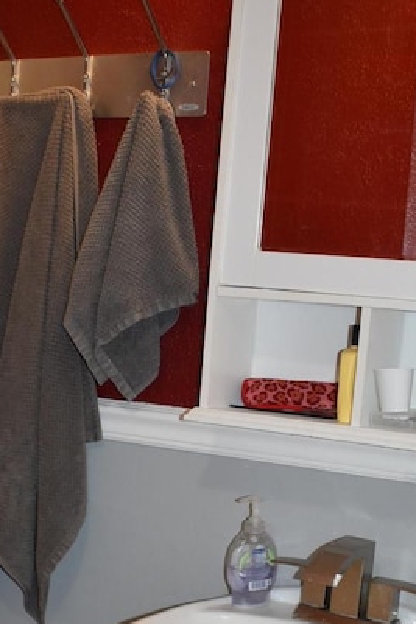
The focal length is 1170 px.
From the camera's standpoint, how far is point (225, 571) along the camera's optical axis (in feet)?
6.64

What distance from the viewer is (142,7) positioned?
221 cm

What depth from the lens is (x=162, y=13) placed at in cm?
219

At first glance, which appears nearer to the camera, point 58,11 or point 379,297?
point 379,297

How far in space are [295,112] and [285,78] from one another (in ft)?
0.18

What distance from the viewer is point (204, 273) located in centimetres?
210

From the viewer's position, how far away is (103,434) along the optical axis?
7.10 feet

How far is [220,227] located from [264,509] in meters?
0.49

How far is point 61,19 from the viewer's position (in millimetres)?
2296

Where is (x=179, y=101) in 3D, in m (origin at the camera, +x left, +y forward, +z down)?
(0.05, 2.15, -0.37)

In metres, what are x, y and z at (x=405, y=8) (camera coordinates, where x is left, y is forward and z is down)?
(-0.29, 1.81, -0.45)

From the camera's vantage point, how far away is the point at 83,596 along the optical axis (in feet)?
7.16

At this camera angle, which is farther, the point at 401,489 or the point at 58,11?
the point at 58,11

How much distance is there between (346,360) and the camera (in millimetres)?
1820

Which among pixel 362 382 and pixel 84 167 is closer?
pixel 362 382

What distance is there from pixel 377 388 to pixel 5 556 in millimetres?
763

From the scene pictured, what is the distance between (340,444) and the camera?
1.91 metres

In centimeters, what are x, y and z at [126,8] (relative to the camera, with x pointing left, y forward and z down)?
(15, 222, -55)

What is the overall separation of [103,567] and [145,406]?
319 millimetres

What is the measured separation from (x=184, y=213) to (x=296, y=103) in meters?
0.29

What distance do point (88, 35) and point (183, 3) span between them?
205mm
